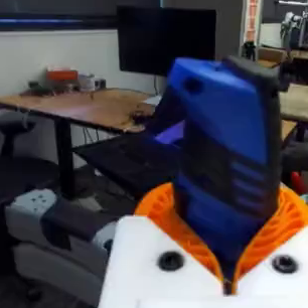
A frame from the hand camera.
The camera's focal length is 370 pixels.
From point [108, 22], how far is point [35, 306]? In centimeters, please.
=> 166 cm.
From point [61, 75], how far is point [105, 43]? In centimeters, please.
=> 48 cm.
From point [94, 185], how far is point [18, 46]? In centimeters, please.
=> 94 cm.
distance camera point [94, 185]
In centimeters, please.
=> 252 cm.
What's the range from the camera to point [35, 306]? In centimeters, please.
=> 167 cm.
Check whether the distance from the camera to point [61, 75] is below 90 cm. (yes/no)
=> No.
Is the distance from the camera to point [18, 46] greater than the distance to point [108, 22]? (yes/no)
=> No.
